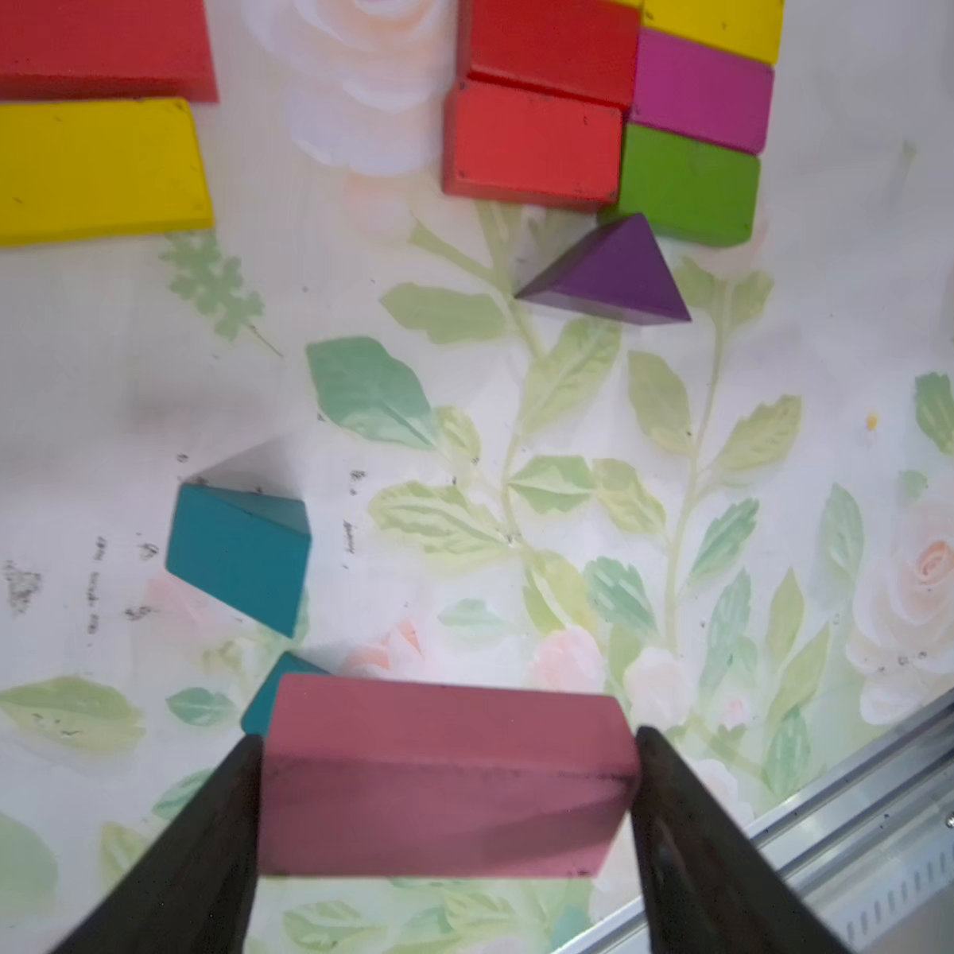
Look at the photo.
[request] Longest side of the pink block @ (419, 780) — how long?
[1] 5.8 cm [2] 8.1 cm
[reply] [1] 5.8 cm
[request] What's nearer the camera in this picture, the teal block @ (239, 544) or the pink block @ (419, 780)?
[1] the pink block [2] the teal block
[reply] [1] the pink block
